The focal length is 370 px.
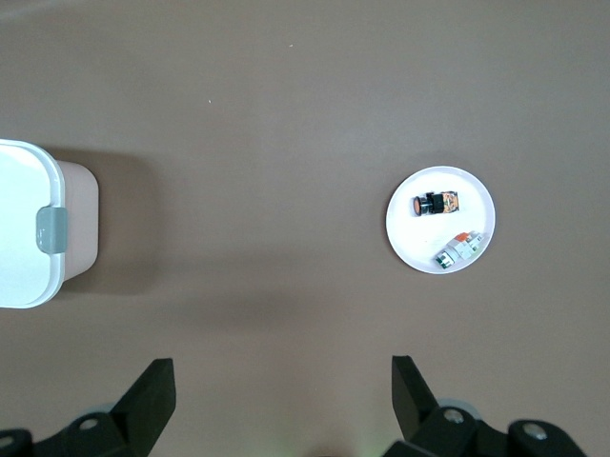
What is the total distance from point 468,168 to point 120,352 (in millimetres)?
718

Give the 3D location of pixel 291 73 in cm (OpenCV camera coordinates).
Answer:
(-2.7, -26.6, 62.4)

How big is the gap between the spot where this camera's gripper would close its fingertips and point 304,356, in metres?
0.545

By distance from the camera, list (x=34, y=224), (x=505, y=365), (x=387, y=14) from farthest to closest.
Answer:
(x=505, y=365) → (x=387, y=14) → (x=34, y=224)

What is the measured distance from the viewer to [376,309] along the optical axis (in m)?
0.666

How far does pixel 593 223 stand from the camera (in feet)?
2.091

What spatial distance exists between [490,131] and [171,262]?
60.5cm

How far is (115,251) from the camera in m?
0.668

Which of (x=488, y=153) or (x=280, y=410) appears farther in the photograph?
(x=280, y=410)

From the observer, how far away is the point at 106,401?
703 millimetres

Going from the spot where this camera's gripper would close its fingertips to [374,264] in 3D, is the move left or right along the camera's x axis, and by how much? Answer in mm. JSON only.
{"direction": "right", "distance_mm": 130}

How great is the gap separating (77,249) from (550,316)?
81.7 cm

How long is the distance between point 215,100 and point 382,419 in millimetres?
656

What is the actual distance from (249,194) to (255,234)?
72 millimetres

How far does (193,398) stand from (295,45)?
0.668 m

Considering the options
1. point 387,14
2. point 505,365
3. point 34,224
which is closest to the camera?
point 34,224

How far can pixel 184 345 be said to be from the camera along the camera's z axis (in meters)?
0.685

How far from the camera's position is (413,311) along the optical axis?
665mm

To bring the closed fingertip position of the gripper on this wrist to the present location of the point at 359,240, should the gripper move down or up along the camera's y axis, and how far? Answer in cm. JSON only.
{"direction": "up", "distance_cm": 4.1}

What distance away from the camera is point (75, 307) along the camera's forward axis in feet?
2.239

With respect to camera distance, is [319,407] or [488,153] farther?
[319,407]

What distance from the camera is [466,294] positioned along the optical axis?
0.658 metres

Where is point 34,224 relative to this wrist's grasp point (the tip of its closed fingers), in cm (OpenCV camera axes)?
(-36.6, -6.8, 34.1)

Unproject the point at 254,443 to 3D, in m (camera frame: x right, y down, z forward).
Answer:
(-0.102, 0.411, 0.704)

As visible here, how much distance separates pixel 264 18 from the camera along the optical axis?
0.615 m

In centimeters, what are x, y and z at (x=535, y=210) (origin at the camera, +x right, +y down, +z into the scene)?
(39.8, -3.3, 63.8)

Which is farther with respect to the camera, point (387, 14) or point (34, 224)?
point (387, 14)
